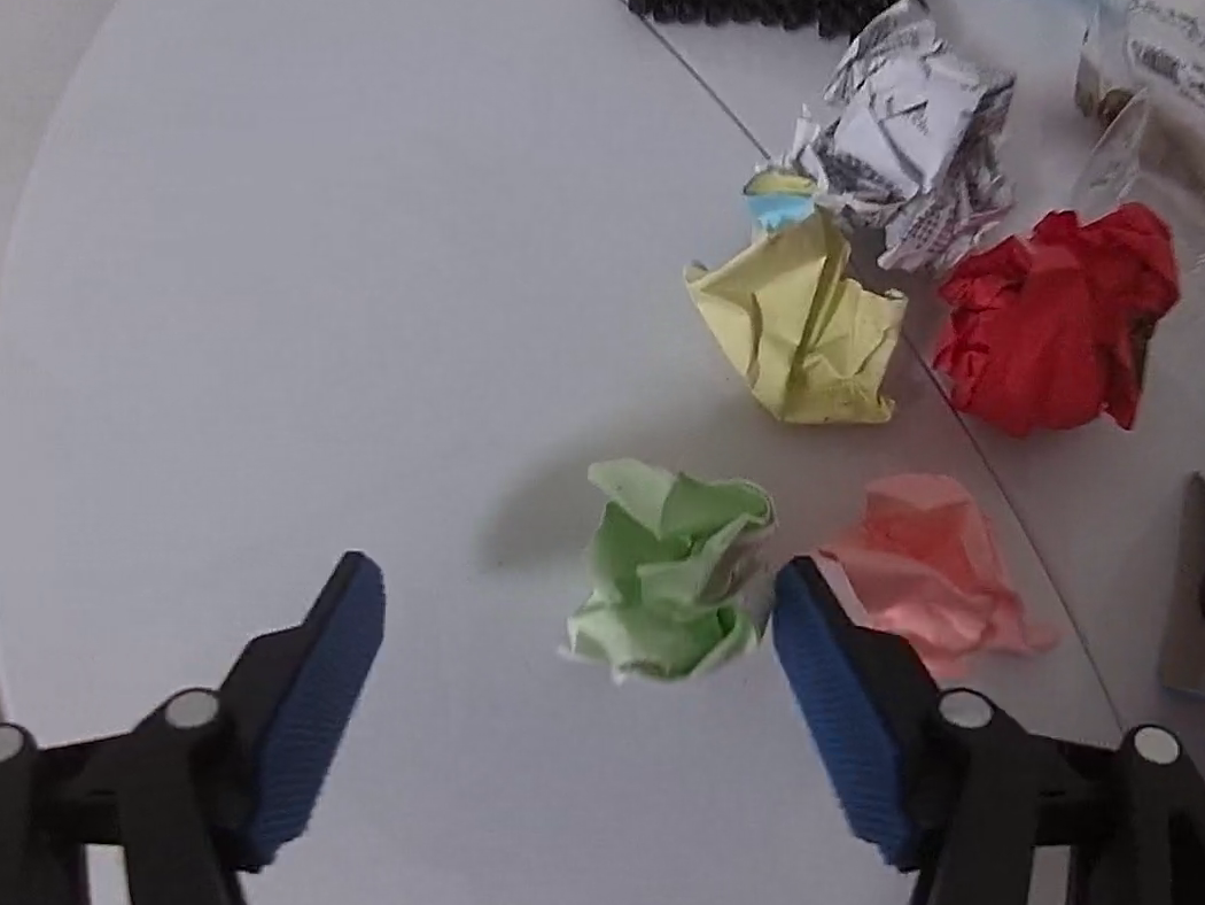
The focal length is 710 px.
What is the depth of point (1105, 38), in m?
0.18
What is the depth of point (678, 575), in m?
0.12
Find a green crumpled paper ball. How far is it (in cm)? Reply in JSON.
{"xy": [674, 571], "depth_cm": 11.7}
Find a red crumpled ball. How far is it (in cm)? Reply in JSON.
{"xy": [1054, 318], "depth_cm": 12.1}
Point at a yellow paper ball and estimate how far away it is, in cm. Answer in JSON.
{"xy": [805, 331], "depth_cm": 14.1}
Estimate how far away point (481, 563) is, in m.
0.14
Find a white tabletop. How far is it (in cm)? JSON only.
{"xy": [313, 294], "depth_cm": 16.5}
